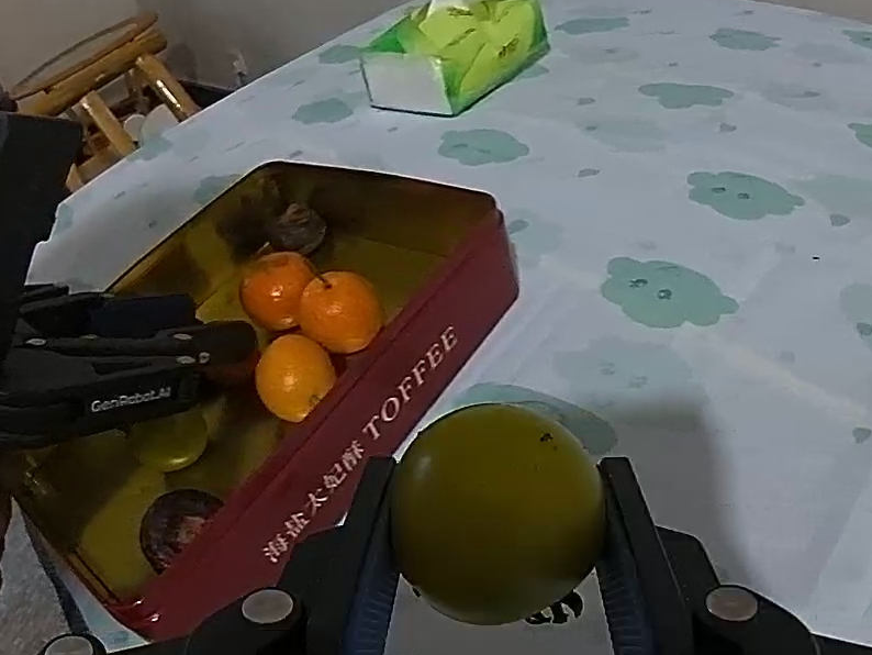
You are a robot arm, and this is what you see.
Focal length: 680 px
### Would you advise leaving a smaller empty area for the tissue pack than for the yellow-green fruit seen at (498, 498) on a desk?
no

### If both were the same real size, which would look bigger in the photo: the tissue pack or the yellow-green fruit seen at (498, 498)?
the yellow-green fruit

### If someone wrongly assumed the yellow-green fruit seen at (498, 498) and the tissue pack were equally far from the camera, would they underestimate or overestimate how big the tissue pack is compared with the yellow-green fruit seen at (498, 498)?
underestimate

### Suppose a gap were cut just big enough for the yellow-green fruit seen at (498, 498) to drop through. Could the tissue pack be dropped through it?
no

